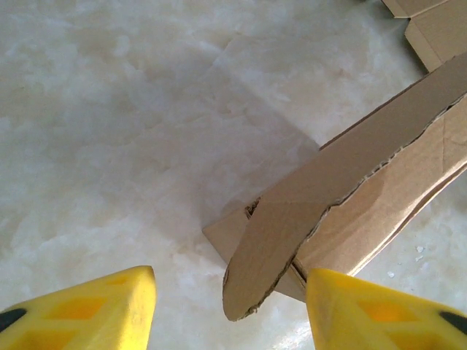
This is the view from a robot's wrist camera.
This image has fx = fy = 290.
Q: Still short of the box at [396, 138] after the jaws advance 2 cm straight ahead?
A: Yep.
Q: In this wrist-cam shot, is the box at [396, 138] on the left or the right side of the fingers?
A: To reach the box at [396, 138], the hand has to go right.
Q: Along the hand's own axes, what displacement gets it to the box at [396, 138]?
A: The TCP reaches the box at [396, 138] after a tool-frame translation of 6.2 cm right, 3.8 cm up and 3.4 cm forward.
